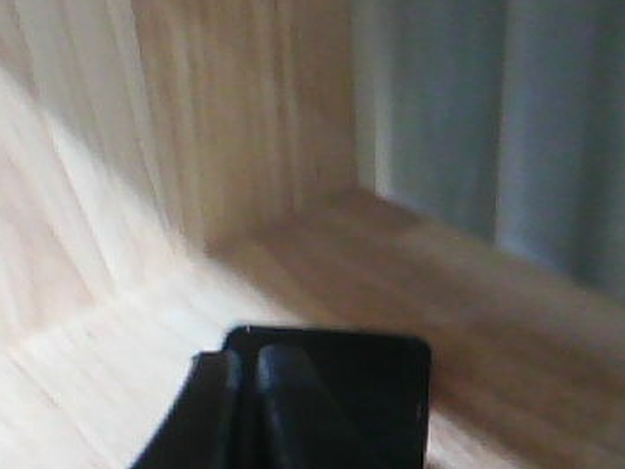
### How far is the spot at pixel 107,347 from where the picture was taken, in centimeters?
35.3

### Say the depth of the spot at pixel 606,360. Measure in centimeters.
33.1

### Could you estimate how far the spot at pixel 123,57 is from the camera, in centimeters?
32.7

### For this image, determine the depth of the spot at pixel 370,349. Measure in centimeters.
33.3

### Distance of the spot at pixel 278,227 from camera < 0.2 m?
No

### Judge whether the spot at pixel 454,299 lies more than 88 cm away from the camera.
No

